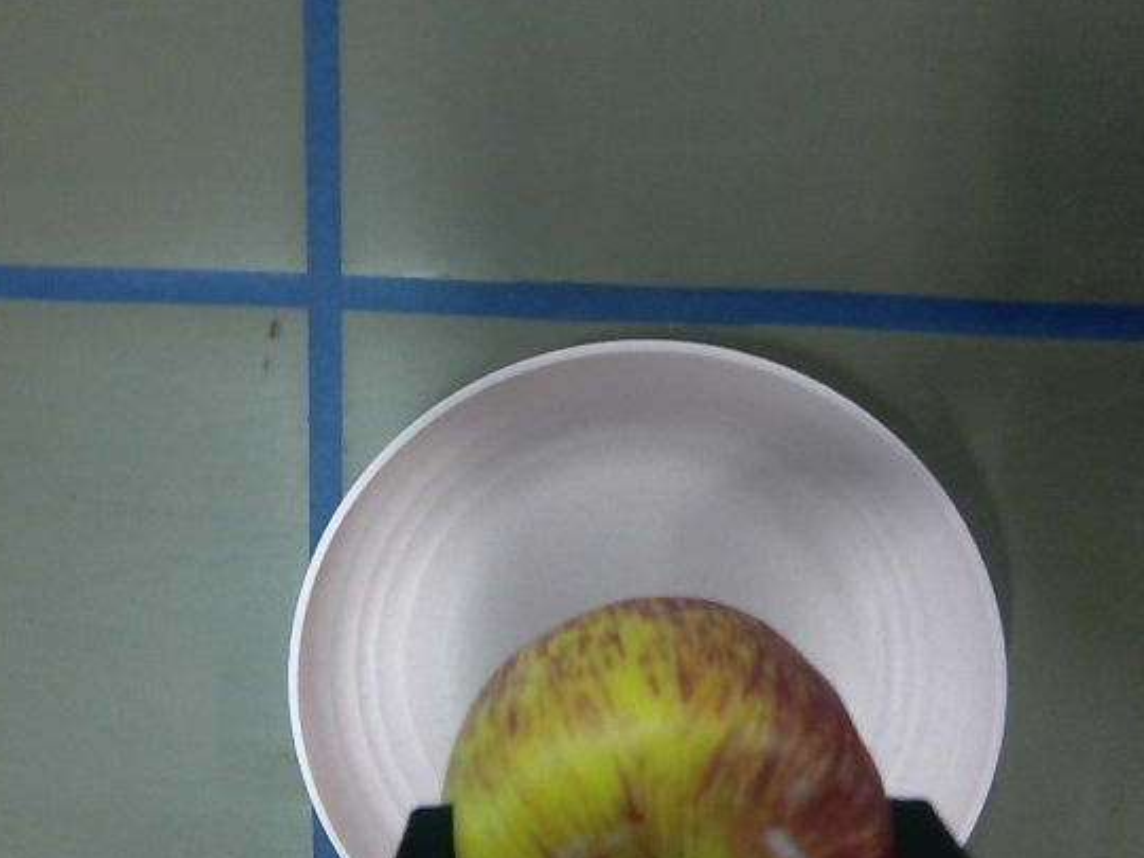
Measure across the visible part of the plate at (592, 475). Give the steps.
Real size: about 19.0 cm
Edges: (294, 637), (986, 572)
Size in the image = sqrt((986 - 294)^2 + (637 - 572)^2) = 695 px
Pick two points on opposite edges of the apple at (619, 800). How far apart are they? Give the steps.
Real size: about 6.1 cm
Edges: (450, 800), (888, 800)
Size in the image = 888 - 450 = 438 px
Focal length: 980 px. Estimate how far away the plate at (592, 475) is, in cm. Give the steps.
Distance from the camera = focal length * real size / size in the image = 980 * 19.0 / 695 = 26.8 cm
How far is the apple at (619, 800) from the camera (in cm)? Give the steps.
Distance from the camera = focal length * real size / size in the image = 980 * 6.1 / 438 = 13.6 cm
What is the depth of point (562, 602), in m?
0.293
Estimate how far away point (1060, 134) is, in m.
0.267
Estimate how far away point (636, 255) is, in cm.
27.8
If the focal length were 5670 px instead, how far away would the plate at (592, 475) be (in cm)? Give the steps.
Distance from the camera = focal length * real size / size in the image = 5670 * 19.0 / 695 = 155.0 cm
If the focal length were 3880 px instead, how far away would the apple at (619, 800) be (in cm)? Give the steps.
Distance from the camera = focal length * real size / size in the image = 3880 * 6.1 / 438 = 54.0 cm
